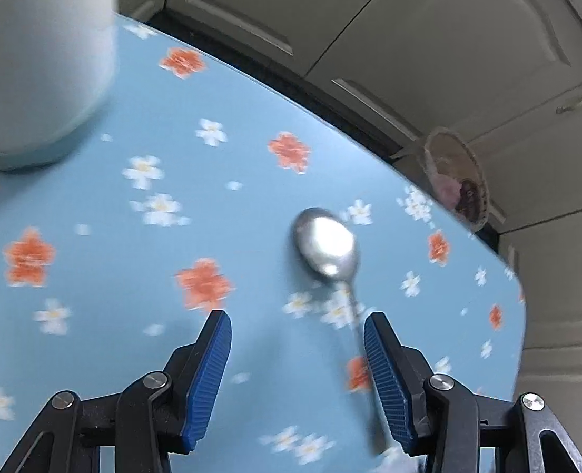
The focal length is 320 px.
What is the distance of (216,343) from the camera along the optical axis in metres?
0.10

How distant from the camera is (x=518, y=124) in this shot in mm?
654

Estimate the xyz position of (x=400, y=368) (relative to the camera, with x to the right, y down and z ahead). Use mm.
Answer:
(31, 37, 83)

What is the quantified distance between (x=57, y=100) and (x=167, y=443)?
0.14m

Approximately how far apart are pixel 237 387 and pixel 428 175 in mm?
634

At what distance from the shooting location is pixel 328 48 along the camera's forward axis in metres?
0.71

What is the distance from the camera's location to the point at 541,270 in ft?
2.79

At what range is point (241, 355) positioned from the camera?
0.17 metres

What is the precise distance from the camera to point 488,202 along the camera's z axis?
75.5 cm

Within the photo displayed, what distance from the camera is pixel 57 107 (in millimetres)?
111

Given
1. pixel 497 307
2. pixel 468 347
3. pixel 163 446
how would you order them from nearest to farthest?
pixel 163 446, pixel 468 347, pixel 497 307

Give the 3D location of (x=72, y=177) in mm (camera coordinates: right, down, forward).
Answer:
(-120, -33, 147)

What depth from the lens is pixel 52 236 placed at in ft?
0.45

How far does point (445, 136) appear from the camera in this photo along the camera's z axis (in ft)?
2.43

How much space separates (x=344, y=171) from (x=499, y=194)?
3.113 ft

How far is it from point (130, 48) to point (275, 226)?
0.16m

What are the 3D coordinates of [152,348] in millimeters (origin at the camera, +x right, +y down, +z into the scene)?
(-71, 57, 148)

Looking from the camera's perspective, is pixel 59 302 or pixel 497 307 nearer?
pixel 59 302

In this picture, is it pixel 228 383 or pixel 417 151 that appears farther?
pixel 417 151

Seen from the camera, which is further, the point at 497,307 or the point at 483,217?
the point at 483,217

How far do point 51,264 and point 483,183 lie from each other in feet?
3.06

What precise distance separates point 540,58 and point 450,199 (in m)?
0.44

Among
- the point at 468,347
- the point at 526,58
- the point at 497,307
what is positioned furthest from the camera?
the point at 526,58
